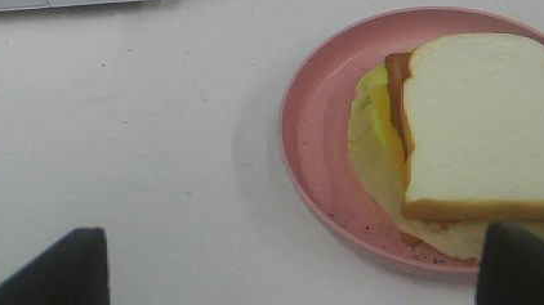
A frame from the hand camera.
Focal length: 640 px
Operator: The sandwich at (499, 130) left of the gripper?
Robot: no
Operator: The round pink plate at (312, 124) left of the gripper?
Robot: no
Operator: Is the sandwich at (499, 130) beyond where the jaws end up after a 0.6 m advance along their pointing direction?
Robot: no
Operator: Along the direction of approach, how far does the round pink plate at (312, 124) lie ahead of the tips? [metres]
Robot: 0.304 m
